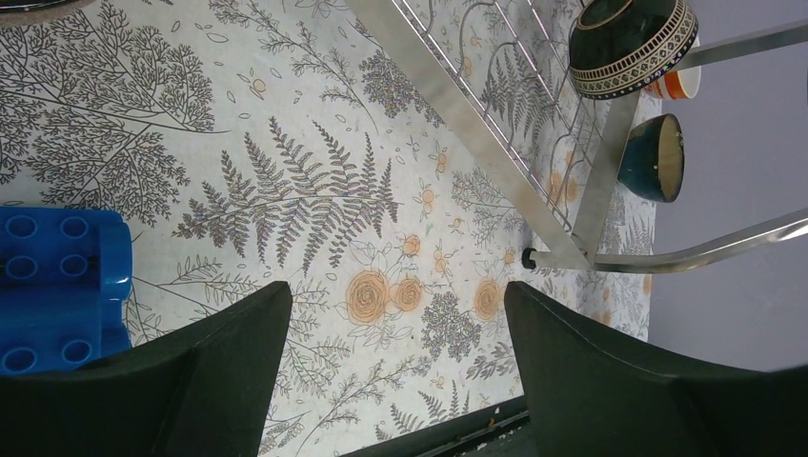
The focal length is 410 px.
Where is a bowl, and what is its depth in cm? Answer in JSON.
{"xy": [632, 37], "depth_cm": 34.7}
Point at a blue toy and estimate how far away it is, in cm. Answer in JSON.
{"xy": [66, 247], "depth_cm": 16.8}
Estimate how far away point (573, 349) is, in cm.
9.1
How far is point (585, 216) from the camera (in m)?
0.424
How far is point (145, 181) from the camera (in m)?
0.206
